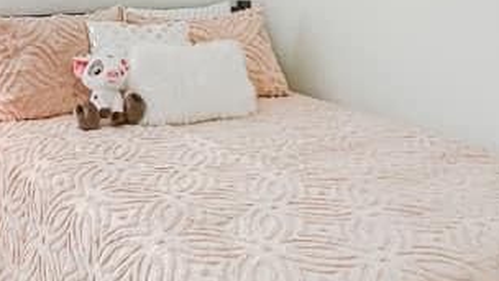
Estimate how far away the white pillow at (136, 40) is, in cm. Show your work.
Opposite edges: (89, 40), (189, 41)
Real size ≈ 38.6 cm
Apparent size = √((189 - 89)² + (41 - 40)²) = 100 px
Focal length ≈ 770 px
Depth = focal length · real size / apparent size = 770 · 38.6 / 100 = 297.2 cm
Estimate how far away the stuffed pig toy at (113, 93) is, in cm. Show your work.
Opposite edges: (91, 54), (91, 131)
Real size ≈ 26.8 cm
Apparent size = 131 - 54 = 77 px
Depth = focal length · real size / apparent size = 770 · 26.8 / 77 = 268.0 cm
